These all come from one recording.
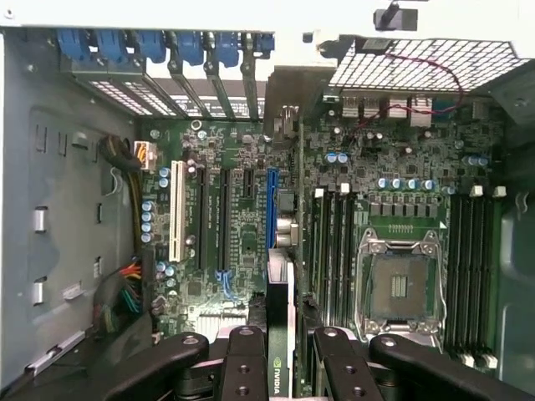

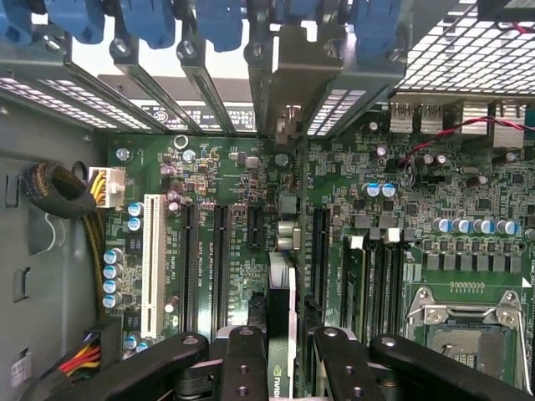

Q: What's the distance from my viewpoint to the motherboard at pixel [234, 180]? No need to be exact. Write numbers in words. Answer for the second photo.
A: eight inches
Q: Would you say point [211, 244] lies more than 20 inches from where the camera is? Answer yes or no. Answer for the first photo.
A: no
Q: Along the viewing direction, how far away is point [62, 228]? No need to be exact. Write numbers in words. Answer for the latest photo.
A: seven inches
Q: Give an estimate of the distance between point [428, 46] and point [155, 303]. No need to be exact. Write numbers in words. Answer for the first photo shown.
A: eleven inches
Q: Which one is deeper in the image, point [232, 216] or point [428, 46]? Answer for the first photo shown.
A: point [232, 216]
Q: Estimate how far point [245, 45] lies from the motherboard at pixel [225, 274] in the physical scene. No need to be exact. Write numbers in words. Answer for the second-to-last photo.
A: seven inches
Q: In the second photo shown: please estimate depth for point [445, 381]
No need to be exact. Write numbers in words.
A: three inches
